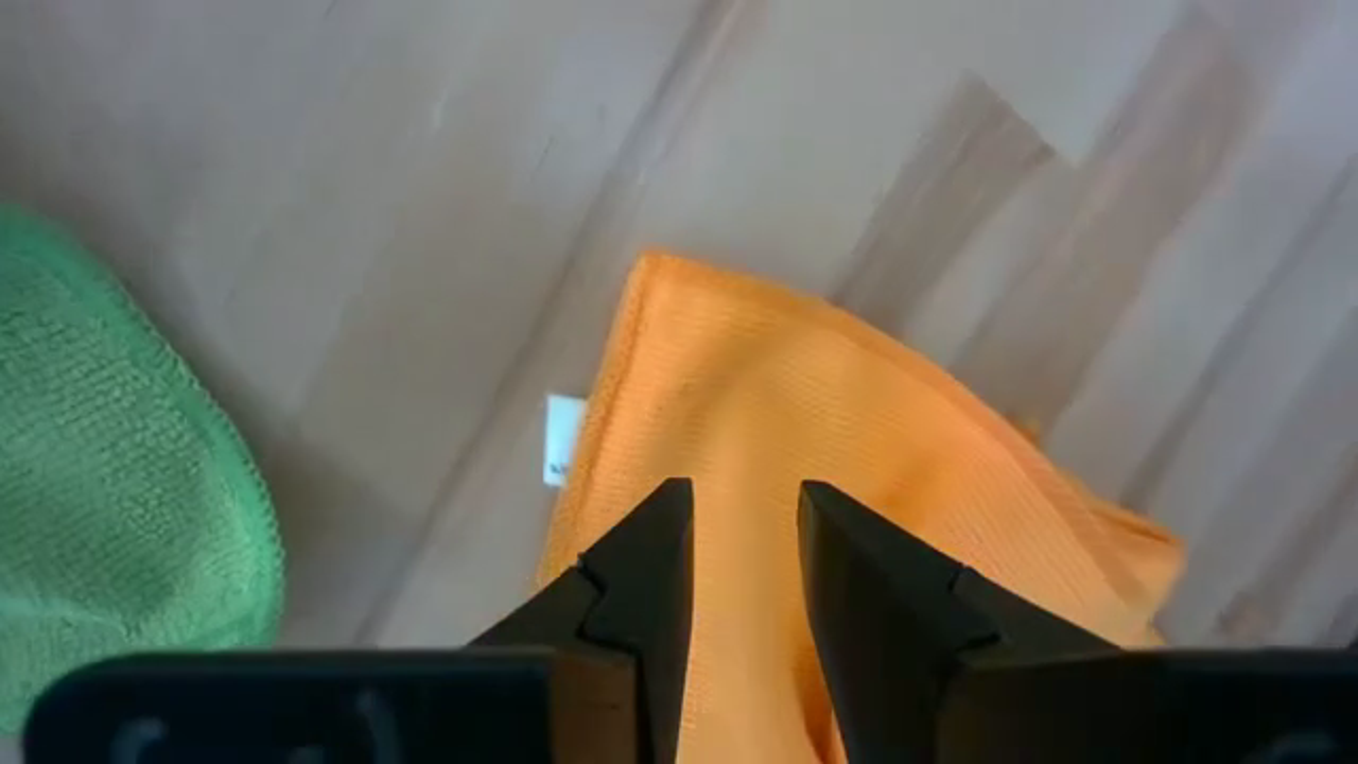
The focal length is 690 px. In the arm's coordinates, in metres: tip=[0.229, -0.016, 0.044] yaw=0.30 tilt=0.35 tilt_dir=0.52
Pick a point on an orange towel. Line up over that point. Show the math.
Orange towel: at (756, 395)
Going straight down, the gripper lands at: (671, 431)
Offset right in the image ~ 0.019 m
Offset up in the image ~ 0.005 m
Image right, in the arm's axes = (cos(yaw), sin(yaw)) = (cos(0.30), sin(0.30)) = (0.955, 0.296)
Image up, in the arm's axes = (-sin(yaw), cos(yaw)) = (-0.296, 0.955)
Move = offset right * image right + offset up * image up = 0.019 * (0.955, 0.296) + 0.005 * (-0.296, 0.955) = (0.017, 0.010) m
Goal = tip + move = (0.229, -0.016) + (0.017, 0.010) = (0.246, -0.006) m
Distance to move = sqrt(0.017**2 + 0.010**2) = 0.01972 m
Lined up before moving (within 0.02 m)? 0.01972 < 0.02, so yes
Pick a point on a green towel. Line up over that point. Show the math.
Green towel: at (138, 529)
Going straight down, the gripper lands at: (671, 431)
Offset right in the image ~ -0.099 m
Offset up in the image ~ -0.008 m
Image right, in the arm's axes = (cos(yaw), sin(yaw)) = (cos(0.30), sin(0.30)) = (0.955, 0.296)
Image up, in the arm's axes = (-sin(yaw), cos(yaw)) = (-0.296, 0.955)
Move = offset right * image right + offset up * image up = -0.099 * (0.955, 0.296) + (-0.008) * (-0.296, 0.955) = (-0.092, -0.037) m
Goal = tip + move = (0.229, -0.016) + (-0.092, -0.037) = (0.137, -0.053) m
Distance to move = sqrt((-0.092)**2 + (-0.037)**2) = 0.099 m
Lined up before moving (within 0.02 m)? 0.099 >= 0.02, so no
